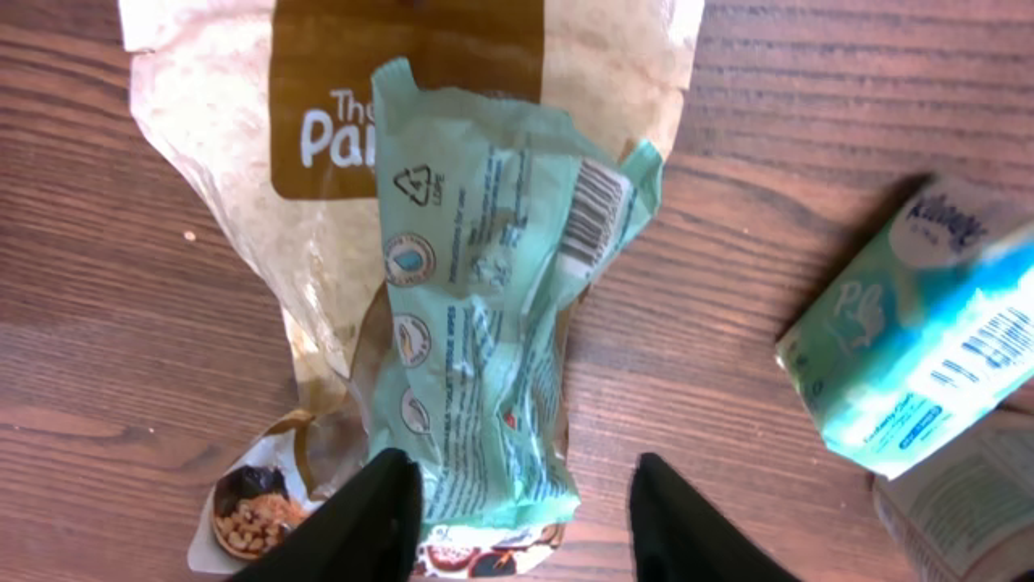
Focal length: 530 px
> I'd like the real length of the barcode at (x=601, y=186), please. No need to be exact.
Maybe 26 mm.
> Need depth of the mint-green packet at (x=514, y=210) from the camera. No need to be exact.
The mint-green packet at (x=514, y=210) sits about 121 mm away.
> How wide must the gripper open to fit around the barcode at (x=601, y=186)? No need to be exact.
It measures about 12 mm.
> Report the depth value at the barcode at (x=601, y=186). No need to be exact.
Around 127 mm.
